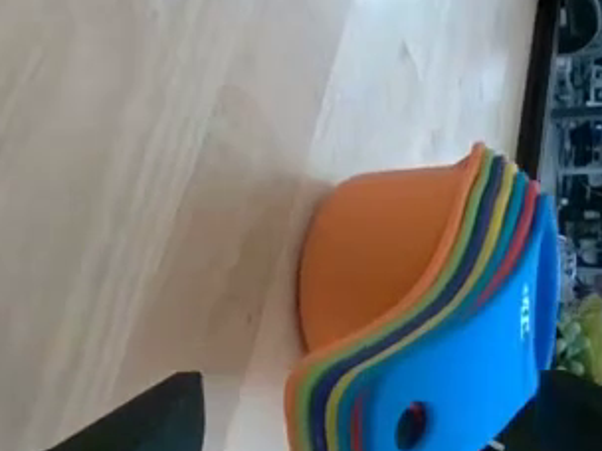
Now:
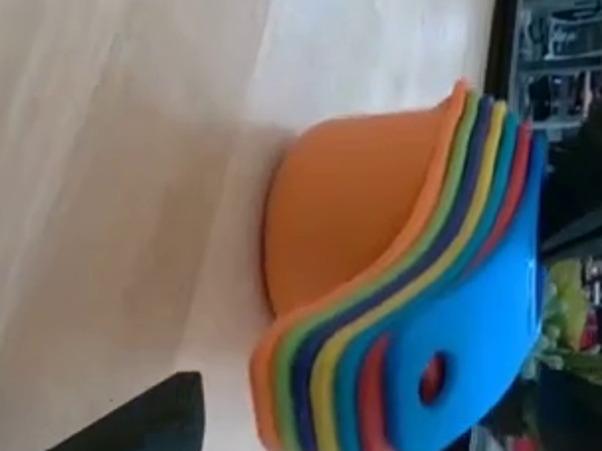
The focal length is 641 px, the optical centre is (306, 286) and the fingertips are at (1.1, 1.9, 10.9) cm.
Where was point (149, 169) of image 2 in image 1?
[230, 219]
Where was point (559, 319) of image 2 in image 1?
[583, 356]
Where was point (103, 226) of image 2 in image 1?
[194, 268]
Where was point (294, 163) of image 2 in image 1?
[329, 214]
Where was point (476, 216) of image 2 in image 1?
[480, 269]
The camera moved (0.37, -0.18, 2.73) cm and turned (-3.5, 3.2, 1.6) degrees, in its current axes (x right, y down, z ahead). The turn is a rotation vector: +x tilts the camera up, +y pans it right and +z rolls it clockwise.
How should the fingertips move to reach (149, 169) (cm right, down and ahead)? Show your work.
In image 1: (230, 219)
Lens distortion: small
Without the rotation = (230, 219) rotated by (3.5, -3.2, -1.6) degrees = (190, 181)
Shift in x = 190 − 149 = 41 px
Pixels from centre = 190 − 306 = -116 px
Depth = (focal length × move right − pixels from centre × move ahead) ÷ shift = (641 × 0.37 − (-116) × 2.73) ÷ 41 = (237.17 − (-316.68)) ÷ 41 = 553.85 ÷ 41 = 13.5 cm
Right of the camera = (x − centre x) × depth ÷ focal length = (149 − 306) × 13.5 ÷ 641 = -3.3 cm
Down from the camera = (y − centre y) × depth ÷ focal length = (169 − 286) × 13.5 ÷ 641 = -2.5 cm
Offset = (right, down, depth) − fingertips = (-3.3, -2.5, 13.5) − (1.1, 1.9, 10.9) = (-4.4, -4.4, 2.6) cm
Would the fingertips close on that exact spot? no
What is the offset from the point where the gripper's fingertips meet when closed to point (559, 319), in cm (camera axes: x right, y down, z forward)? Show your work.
In image 1: (583, 356)
Lens distortion: small, but the shift is too small to rely on once the turn is undone
Depth ≈ 32.6 cm
Right of the camera = (x − centre x) × depth ÷ focal length = (559 − 306) × 32.6 ÷ 641 = 12.9 cm
Down from the camera = (y − centre y) × depth ÷ focal length = (319 − 286) × 32.6 ÷ 641 = 1.7 cm
Offset = (right, down, depth) − fingertips = (12.9, 1.7, 32.6) − (1.1, 1.9, 10.9) = (11.8, -0.2, 21.7) cm
Would the fingertips close on that exact spot? no
